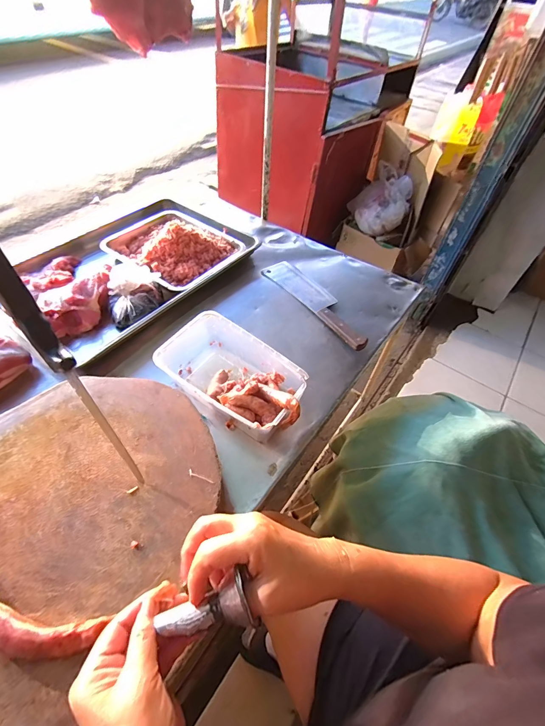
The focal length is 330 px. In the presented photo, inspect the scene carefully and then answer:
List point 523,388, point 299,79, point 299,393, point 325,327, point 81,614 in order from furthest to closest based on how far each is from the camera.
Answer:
point 523,388, point 299,79, point 325,327, point 299,393, point 81,614

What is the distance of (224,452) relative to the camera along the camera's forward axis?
1.863 feet

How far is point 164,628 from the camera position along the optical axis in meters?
0.27

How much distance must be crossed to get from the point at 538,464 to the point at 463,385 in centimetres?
95.6

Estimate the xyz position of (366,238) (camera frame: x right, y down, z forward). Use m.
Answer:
(0.480, -0.640, 1.705)

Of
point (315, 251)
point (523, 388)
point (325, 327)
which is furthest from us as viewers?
point (523, 388)

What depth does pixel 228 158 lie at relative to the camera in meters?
1.63

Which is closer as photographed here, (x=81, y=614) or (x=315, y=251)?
(x=81, y=614)

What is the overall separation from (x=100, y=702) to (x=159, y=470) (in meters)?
0.23

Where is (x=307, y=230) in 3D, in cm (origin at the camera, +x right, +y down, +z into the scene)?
(17.9, -68.7, 171.9)

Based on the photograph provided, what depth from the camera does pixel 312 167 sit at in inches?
58.18

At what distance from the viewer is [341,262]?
924mm

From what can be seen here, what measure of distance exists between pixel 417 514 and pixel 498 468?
0.17 m

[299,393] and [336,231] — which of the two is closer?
[299,393]

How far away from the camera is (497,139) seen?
118.9cm

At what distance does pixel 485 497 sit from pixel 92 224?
2.68m

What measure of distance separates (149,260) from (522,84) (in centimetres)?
131.6

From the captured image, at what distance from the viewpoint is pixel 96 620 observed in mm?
326

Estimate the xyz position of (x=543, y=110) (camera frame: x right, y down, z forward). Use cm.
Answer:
(84.2, -78.3, 103.0)

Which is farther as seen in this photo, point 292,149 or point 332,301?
point 292,149

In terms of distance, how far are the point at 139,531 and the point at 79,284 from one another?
549 millimetres

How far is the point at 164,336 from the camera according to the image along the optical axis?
29.47 inches

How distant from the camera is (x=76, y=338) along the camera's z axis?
0.70m
